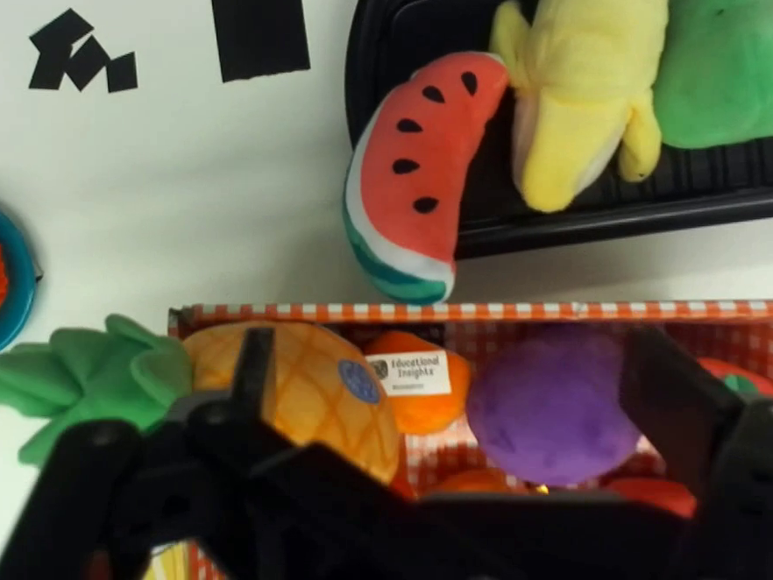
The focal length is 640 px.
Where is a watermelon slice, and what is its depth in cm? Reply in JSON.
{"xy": [421, 138], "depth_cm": 26.9}
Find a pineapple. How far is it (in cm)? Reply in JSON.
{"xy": [331, 401], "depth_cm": 23.2}
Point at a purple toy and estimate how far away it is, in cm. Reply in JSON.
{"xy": [553, 429], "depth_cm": 28.1}
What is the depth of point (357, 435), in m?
0.234
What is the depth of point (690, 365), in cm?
13.1
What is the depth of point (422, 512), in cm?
8.5
